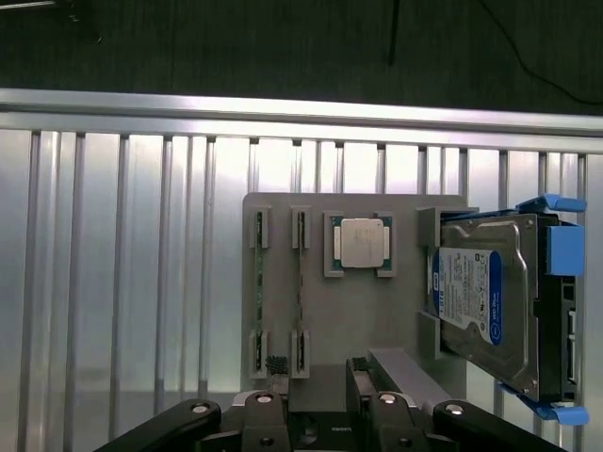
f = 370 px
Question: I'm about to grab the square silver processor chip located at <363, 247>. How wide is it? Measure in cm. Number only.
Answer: 3.8

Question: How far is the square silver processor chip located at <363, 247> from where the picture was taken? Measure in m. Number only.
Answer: 0.325

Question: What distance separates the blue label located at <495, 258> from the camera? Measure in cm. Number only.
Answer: 23.0

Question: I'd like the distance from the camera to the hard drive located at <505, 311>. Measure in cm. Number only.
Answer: 21.9

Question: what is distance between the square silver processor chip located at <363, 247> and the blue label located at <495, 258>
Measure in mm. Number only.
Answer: 116

